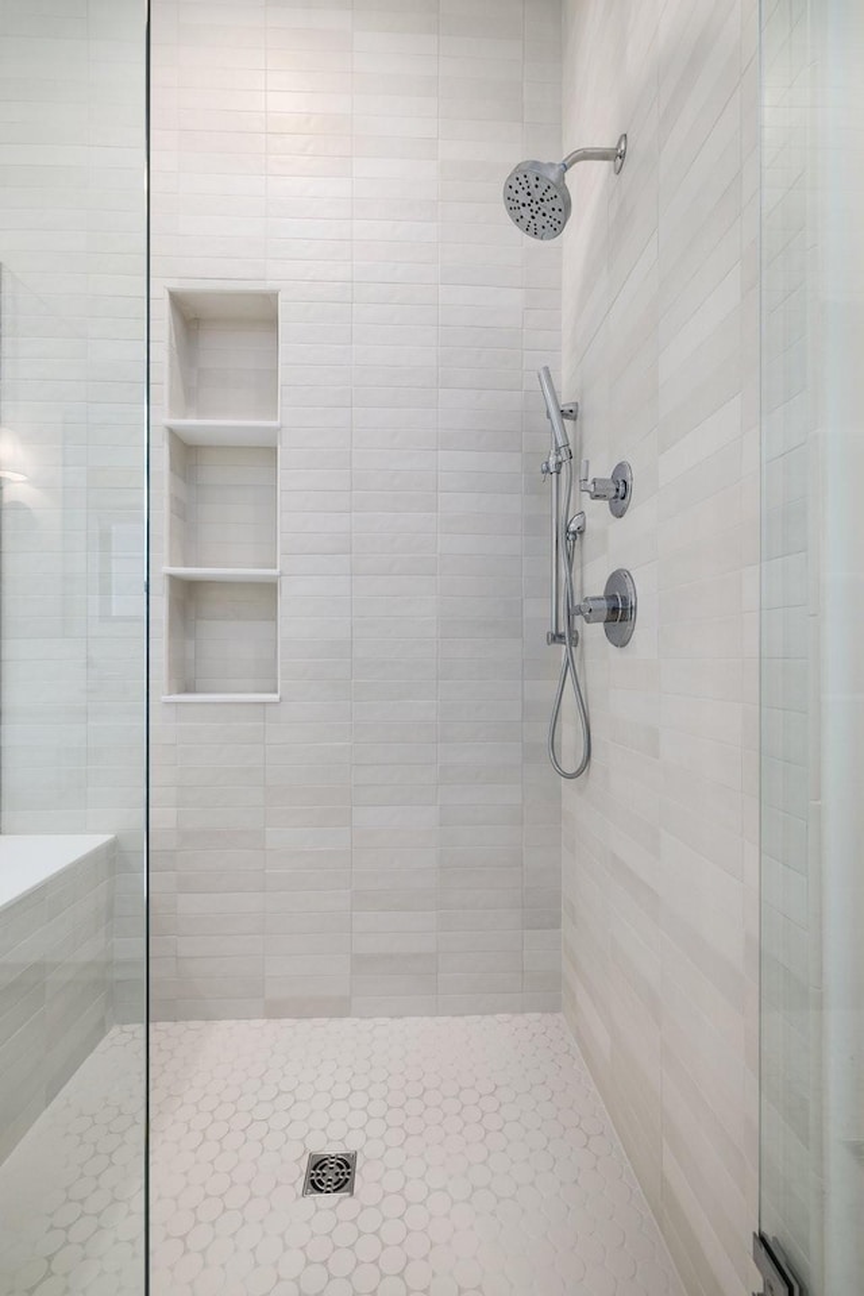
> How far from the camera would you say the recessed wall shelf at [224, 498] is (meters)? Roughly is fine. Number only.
2.3
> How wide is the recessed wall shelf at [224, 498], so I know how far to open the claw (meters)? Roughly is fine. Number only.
0.3
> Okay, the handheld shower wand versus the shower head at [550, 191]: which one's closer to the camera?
shower head
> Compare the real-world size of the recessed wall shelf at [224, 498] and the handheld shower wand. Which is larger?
recessed wall shelf
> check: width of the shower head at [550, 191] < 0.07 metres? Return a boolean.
false
